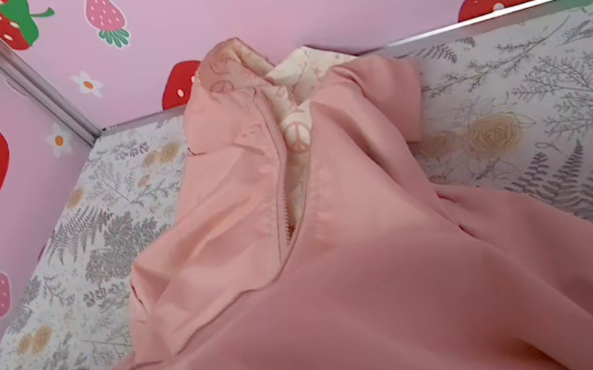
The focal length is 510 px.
Which of the spot at pixel (x=143, y=64) and the spot at pixel (x=448, y=23) is at the greater distance from the camera?
A) the spot at pixel (x=143, y=64) B) the spot at pixel (x=448, y=23)
-> A)
Now determine: the spot at pixel (x=468, y=30) or the spot at pixel (x=373, y=209), which is farther from the camera?
A) the spot at pixel (x=468, y=30) B) the spot at pixel (x=373, y=209)
-> A)
Please tell me whether the spot at pixel (x=77, y=235) or the spot at pixel (x=270, y=225) is farther from the camera.
A) the spot at pixel (x=77, y=235) B) the spot at pixel (x=270, y=225)
-> A)
